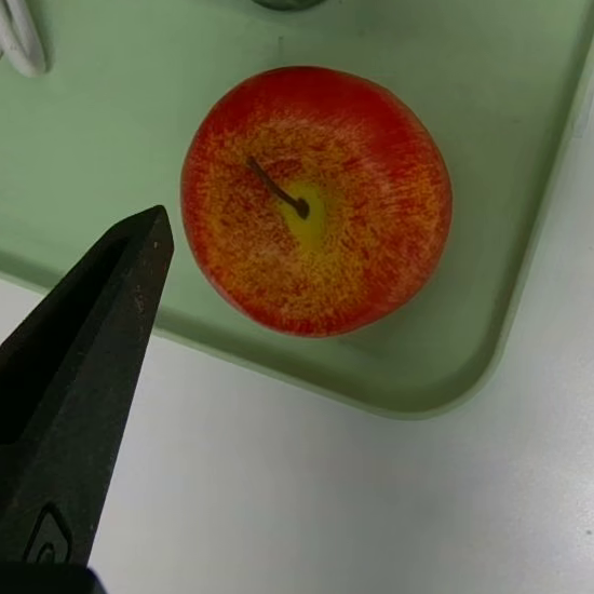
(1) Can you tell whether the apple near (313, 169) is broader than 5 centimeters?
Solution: Yes
